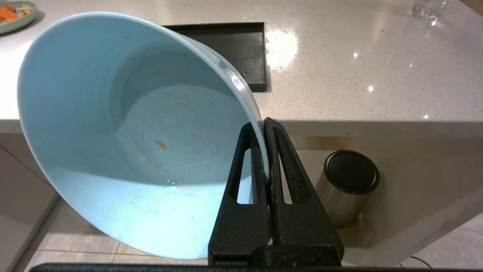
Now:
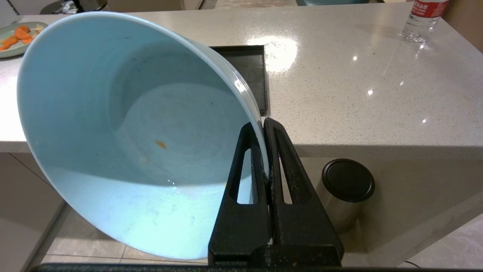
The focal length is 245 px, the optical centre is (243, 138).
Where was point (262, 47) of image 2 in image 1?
[261, 24]
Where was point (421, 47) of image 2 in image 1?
[433, 23]
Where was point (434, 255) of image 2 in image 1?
[440, 250]
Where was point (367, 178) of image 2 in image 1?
[371, 169]
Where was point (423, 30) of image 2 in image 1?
[435, 7]
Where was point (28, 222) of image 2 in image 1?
[18, 215]
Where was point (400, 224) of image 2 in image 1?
[407, 216]
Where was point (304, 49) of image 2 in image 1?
[308, 26]
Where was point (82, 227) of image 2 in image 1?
[74, 221]
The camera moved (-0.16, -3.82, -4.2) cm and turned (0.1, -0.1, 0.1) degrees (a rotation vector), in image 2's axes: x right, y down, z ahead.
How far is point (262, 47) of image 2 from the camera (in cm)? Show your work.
Same point in image 1: (261, 24)
Lens distortion: small
Corrected for the turn = (261, 24) rotated by (-0.1, 0.1, -0.1) degrees = (261, 24)
Shift in y = 24 - 47 = -23 px
Pixels from centre = 24 - 138 = -114 px
Depth = (focal length * move down - pixels from centre * move ahead) / shift = (245 * (-3.82) - (-114) * (-4.2)) / (-23) = (-935.9 - 478.8) / (-23) = -1414.7 / (-23) = 61.5 cm
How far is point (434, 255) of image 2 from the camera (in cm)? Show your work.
Same point in image 1: (440, 250)
Lens distortion: small
Corrected for the turn = (440, 250) rotated by (-0.1, 0.1, -0.1) degrees = (441, 250)
Shift in x = 441 - 434 = 7 px, too small to triangulate
Estimated depth ~ 105.4 cm
